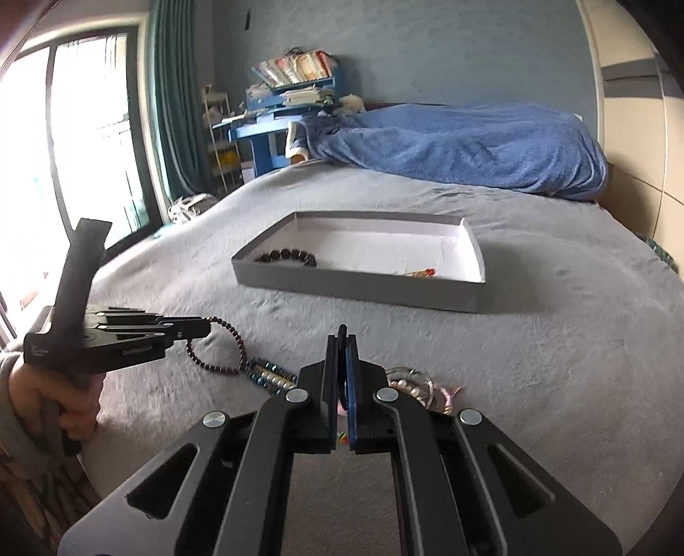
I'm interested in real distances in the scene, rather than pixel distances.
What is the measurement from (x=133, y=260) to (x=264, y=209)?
1.100ft

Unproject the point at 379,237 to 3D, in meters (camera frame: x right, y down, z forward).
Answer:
(0.065, -0.069, 0.415)

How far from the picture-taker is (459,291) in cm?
23.6

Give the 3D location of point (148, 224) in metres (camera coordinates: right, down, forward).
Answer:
(-1.588, -0.472, 1.752)

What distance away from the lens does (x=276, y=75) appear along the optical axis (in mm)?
1442

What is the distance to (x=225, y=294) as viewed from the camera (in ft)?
1.02

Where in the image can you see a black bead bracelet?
(287, 255)

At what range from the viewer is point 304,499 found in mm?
114

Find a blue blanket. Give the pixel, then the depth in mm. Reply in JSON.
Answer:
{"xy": [462, 146], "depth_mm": 833}

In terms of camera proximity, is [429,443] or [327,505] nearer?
[429,443]

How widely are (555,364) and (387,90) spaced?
1.89 metres

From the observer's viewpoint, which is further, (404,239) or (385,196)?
(385,196)

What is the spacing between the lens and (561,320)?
213 millimetres

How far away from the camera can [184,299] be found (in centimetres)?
30.7

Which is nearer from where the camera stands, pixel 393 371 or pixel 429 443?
pixel 429 443

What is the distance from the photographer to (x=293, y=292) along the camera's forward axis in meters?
0.30

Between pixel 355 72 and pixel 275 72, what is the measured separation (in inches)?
22.93

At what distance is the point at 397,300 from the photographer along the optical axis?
264 mm

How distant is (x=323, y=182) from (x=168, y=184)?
1563mm
